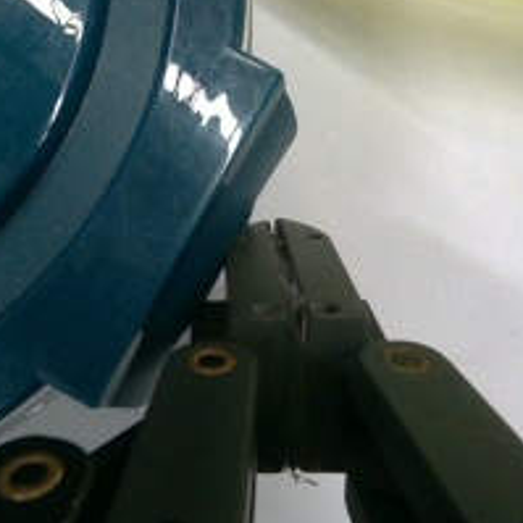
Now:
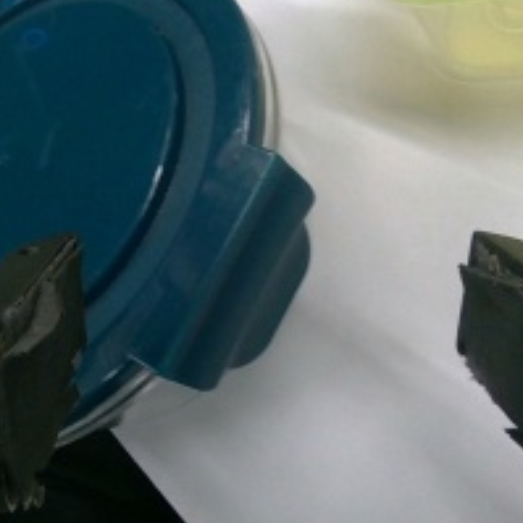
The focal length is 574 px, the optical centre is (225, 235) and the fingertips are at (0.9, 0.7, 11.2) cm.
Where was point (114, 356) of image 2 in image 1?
[8, 374]
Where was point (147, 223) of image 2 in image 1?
[47, 158]
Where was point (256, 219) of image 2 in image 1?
[236, 168]
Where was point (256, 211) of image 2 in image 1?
[239, 158]
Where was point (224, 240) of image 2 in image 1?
[198, 202]
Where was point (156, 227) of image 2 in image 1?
[65, 166]
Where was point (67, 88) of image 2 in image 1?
out of view
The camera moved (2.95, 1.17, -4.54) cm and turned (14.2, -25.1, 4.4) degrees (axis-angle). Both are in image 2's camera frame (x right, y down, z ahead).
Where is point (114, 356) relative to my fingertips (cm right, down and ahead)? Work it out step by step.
Same point in image 1: (8, 374)
Lens distortion: small
Without the rotation = (8, 374) rotated by (-14.2, 25.1, -4.4) degrees = (280, 533)
Shift in y = 533 - 356 = 177 px
Pixels from centre = 533 - 235 = 298 px
Depth = (focal length * move down - pixels from centre * move ahead) / shift = (574 * 1.17 - 298 * (-4.54)) / 177 = (671.58 - (-1352.92)) / 177 = 2024.5 / 177 = 11.4 cm
Right of the camera = (x - centre x) * depth / focal length = (114 - 225) * 11.4 / 574 = -2.2 cm
Down from the camera = (y - centre y) * depth / focal length = (356 - 235) * 11.4 / 574 = 2.4 cm
Offset = (right, down, depth) - fingertips = (-2.2, 2.4, 11.4) - (0.9, 0.7, 11.2) = (-3.1, 1.7, 0.2) cm
Between the fingers? maybe
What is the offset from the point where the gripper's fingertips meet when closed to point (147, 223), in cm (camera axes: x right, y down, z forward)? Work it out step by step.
Same point in image 1: (47, 158)
Lens distortion: small
Without the rotation = (47, 158) rotated by (-14.2, 25.1, -4.4) degrees = (306, 307)
Shift in x = 306 - 147 = 159 px
Pixels from centre = 306 - 225 = 81 px
Depth = (focal length * move right - pixels from centre * move ahead) / shift = (574 * 2.95 - 81 * (-4.54)) / 159 = (1693.3 - (-367.74)) / 159 = 2061.04 / 159 = 13.0 cm
Right of the camera = (x - centre x) * depth / focal length = (147 - 225) * 13.0 / 574 = -1.8 cm
Down from the camera = (y - centre y) * depth / focal length = (223 - 235) * 13.0 / 574 = -0.3 cm
Offset = (right, down, depth) - fingertips = (-1.8, -0.3, 13.0) - (0.9, 0.7, 11.2) = (-2.7, -1.0, 1.8) cm
Between the fingers? no
